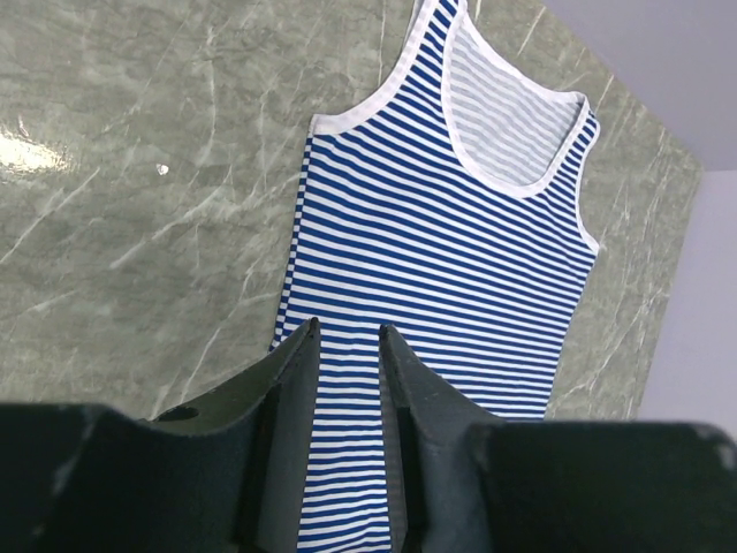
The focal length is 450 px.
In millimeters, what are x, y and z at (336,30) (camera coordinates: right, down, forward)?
(-22, -180, 324)

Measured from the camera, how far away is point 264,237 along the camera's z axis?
12.51 inches

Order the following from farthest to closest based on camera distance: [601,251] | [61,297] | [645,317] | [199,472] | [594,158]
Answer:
[645,317]
[601,251]
[594,158]
[61,297]
[199,472]

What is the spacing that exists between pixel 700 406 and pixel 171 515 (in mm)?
851

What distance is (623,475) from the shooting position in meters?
0.03

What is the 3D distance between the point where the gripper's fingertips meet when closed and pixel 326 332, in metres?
0.21

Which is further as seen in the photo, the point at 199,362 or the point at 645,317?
the point at 645,317

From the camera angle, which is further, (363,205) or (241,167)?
(363,205)

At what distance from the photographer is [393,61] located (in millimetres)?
355

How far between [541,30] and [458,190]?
0.638 feet

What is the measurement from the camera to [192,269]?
0.961 ft

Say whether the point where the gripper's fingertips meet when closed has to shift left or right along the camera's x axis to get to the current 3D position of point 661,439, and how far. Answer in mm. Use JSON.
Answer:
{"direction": "right", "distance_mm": 27}

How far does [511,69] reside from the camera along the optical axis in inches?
17.02

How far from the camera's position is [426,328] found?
1.380 feet

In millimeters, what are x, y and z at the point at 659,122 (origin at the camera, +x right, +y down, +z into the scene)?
(405, -217, 617)

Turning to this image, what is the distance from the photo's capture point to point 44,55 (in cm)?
23.2

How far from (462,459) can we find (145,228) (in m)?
0.28

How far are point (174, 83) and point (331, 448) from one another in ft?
0.97

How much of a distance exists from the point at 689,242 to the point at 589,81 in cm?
40.6

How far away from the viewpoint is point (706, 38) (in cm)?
44.0

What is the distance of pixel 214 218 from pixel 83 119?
8.9 cm

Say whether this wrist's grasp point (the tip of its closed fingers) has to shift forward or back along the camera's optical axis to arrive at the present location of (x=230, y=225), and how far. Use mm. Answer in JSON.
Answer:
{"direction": "forward", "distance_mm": 154}

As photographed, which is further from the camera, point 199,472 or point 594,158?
point 594,158

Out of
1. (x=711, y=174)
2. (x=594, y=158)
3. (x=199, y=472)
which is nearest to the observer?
(x=199, y=472)

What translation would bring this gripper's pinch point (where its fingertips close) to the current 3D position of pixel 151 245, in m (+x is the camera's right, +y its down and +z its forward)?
(-0.127, -0.038, 0.127)

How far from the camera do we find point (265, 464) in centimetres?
7.6

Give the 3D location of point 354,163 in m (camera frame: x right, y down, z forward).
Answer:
(-0.010, -0.090, 0.348)
